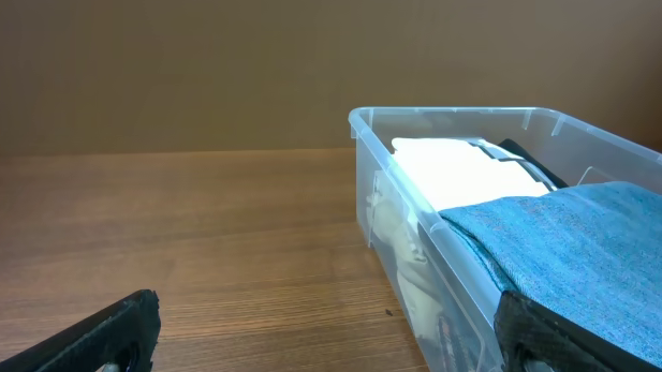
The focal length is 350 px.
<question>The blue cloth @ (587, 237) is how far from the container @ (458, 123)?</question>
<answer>around 23.7cm</answer>
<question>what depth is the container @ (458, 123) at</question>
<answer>around 44.0cm</answer>
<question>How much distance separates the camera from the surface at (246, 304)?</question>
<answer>around 32.0cm</answer>
